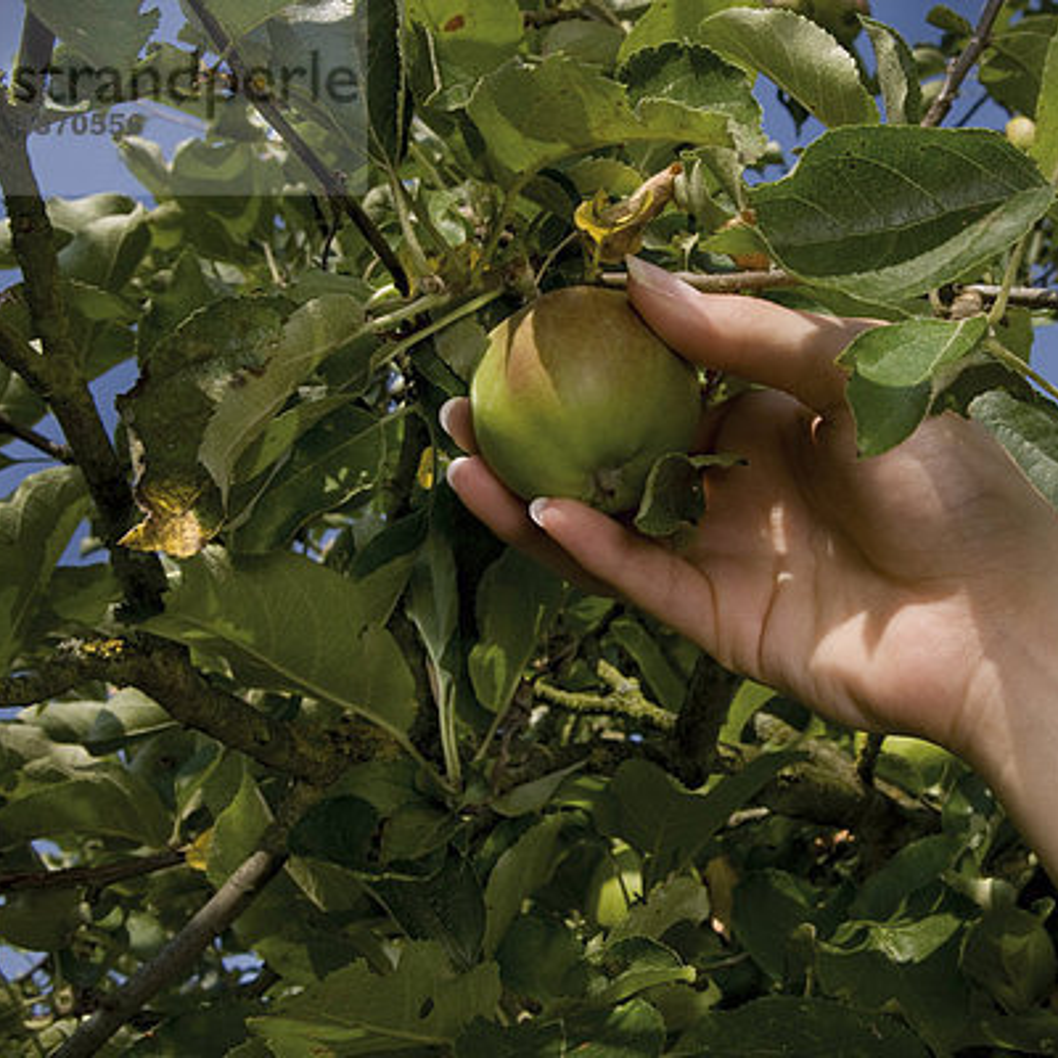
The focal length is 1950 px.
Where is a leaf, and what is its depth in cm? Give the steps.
Pixel: (900, 207)
Endpoints: (757, 226), (1048, 189)
Size in the image = sqrt((1048 - 757)**2 + (226 - 189)**2) = 293 px
True size ~ 7.3 cm
Depth = focal length * true size / size in the image = 1950 * 7.3 / 293 = 48.6 cm
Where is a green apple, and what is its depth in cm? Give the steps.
Pixel: (580, 400)
Endpoints: (474, 376), (696, 424)
Size in the image = sqrt((696 - 474)**2 + (424 - 376)**2) = 227 px
True size ~ 6.6 cm
Depth = focal length * true size / size in the image = 1950 * 6.6 / 227 = 56.7 cm
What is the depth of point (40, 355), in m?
0.58
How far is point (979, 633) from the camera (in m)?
0.59
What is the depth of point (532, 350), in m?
0.56
